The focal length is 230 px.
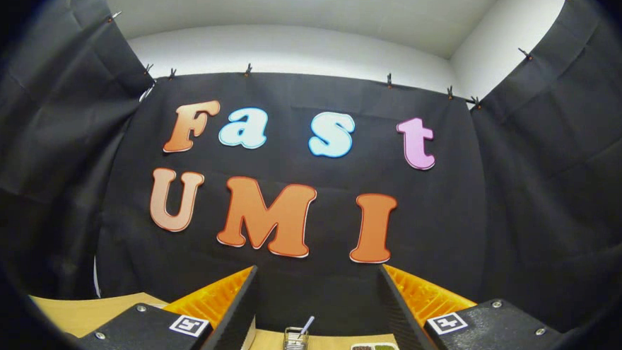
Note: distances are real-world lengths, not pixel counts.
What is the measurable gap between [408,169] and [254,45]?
1887 mm

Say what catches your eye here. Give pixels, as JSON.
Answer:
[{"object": "small mesh holder", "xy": [295, 342]}]

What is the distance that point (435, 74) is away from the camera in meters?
1.741

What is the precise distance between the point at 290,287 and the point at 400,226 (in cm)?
46.6

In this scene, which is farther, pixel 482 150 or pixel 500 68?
pixel 500 68

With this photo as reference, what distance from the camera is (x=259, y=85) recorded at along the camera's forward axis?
44.11 inches

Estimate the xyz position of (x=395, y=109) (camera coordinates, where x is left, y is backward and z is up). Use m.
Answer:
(-0.402, -1.017, 0.357)

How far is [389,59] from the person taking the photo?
1.772m

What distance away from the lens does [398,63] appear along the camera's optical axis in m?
1.760

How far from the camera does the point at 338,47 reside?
5.920 feet

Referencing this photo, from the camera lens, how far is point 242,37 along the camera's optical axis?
6.146 ft

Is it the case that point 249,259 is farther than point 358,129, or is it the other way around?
point 358,129

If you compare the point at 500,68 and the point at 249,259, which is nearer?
the point at 249,259

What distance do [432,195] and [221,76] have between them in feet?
4.437

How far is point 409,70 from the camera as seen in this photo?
1732mm

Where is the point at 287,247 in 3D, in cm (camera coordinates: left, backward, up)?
(8.3, -76.2, -28.8)

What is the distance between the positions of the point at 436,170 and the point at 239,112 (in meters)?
0.938

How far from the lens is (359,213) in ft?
2.658
